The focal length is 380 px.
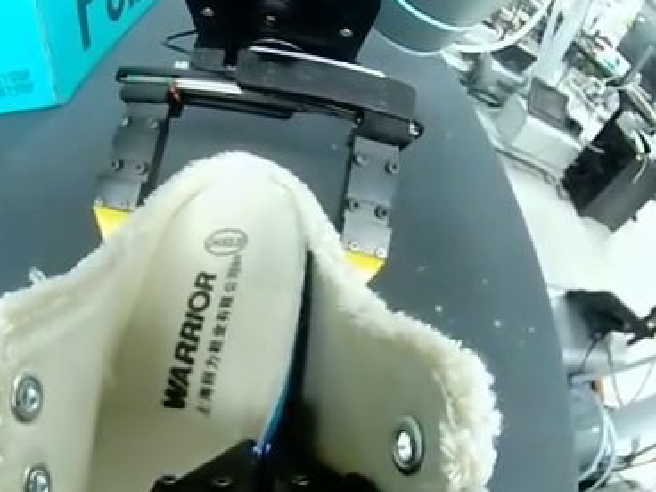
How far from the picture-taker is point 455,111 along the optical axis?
1.215 ft

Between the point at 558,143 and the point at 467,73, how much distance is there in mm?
732

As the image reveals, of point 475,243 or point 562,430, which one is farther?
point 475,243

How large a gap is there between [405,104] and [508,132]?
184.7 cm

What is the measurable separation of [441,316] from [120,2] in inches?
15.71

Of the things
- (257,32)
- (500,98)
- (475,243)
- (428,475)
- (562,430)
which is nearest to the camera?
(428,475)

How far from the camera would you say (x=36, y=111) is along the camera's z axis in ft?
0.737

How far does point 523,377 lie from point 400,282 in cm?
9.9

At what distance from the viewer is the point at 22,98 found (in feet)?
0.695

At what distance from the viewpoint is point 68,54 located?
0.219 metres

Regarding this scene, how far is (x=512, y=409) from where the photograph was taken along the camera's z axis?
0.186m

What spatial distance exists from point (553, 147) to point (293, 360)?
205.8cm

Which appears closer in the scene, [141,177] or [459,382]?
[459,382]

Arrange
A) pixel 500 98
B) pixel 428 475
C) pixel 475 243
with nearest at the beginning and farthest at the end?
pixel 428 475 → pixel 475 243 → pixel 500 98

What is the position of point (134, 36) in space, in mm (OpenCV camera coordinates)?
(-187, -233, 317)

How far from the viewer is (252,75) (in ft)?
0.487

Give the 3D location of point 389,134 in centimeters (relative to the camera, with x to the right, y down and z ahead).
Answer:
(2.9, -5.1, 16.7)

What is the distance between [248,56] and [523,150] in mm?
1939

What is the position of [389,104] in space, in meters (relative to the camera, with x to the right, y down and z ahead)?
(0.029, -0.064, 0.161)

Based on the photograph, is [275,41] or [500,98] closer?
[275,41]

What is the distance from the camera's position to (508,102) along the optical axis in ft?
5.559

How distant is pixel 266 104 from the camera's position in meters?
0.167

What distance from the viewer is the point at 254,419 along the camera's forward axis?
11.0 centimetres
